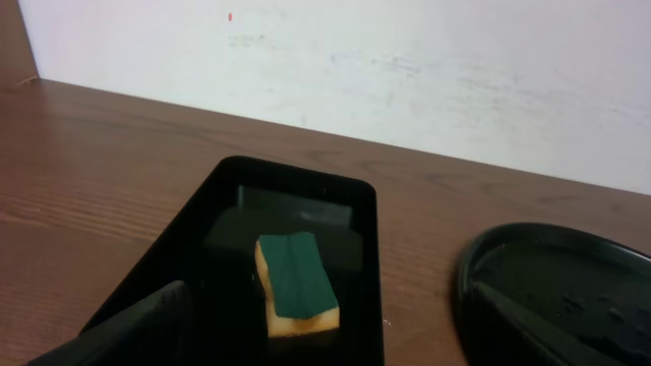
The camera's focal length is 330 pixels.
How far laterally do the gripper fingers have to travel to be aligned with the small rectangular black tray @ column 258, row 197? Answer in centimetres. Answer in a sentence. The lateral move that lines the hand up with the small rectangular black tray @ column 258, row 197 is 8.5 cm left.
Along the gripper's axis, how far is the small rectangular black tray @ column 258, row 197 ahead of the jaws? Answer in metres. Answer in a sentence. In the gripper's forward direction, the gap from the tips to the small rectangular black tray @ column 258, row 197 measures 0.283 m.
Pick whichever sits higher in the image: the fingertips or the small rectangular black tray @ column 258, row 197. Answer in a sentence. The small rectangular black tray @ column 258, row 197 is higher in the image.
